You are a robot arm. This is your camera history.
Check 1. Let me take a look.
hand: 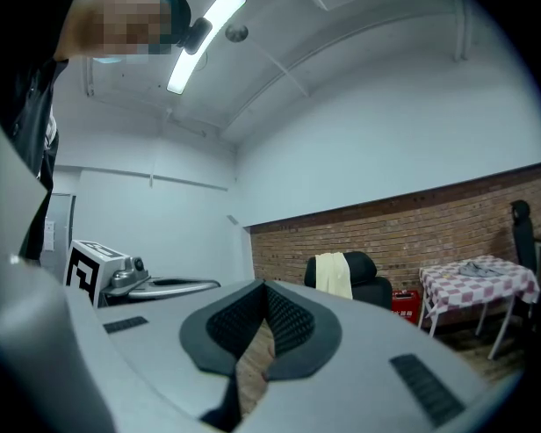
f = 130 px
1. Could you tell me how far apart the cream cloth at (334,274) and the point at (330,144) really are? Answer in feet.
Roughly 4.2 feet in a straight line.
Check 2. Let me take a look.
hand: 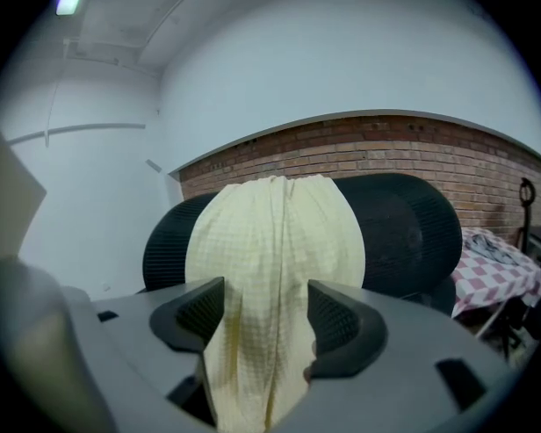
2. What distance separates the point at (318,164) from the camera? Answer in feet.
I'd estimate 2.5 feet.
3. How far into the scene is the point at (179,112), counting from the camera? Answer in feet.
The depth is 3.2 feet.
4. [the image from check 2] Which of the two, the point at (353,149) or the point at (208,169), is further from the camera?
The point at (208,169) sits farther back.
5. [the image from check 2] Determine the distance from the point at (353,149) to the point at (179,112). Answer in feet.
About 5.2 feet apart.
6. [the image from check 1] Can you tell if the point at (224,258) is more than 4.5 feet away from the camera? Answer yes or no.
Yes
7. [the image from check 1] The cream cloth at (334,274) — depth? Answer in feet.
Its depth is about 1.9 feet.
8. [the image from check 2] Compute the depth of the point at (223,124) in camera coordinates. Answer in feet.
2.7 feet.
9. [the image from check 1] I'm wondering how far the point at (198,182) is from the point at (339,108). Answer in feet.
It's about 6.8 feet.
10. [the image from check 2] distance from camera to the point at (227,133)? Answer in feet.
About 2.7 feet from the camera.
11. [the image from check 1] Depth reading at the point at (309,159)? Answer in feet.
The depth is 4.6 feet.
